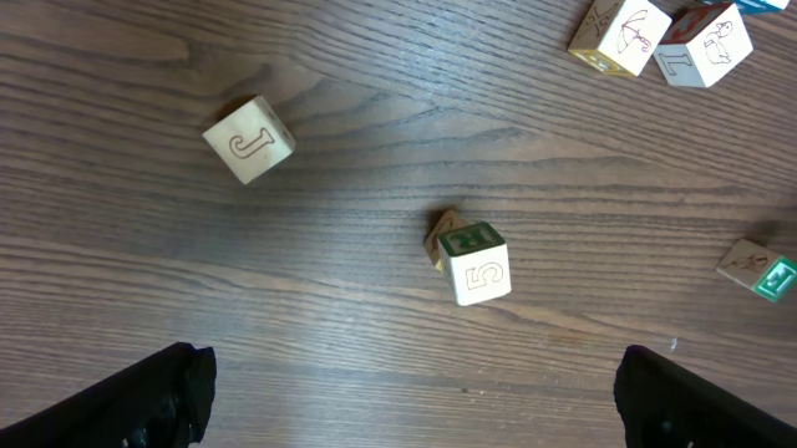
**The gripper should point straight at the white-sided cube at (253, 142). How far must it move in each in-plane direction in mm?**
Left: 69 mm / up: 23 mm.

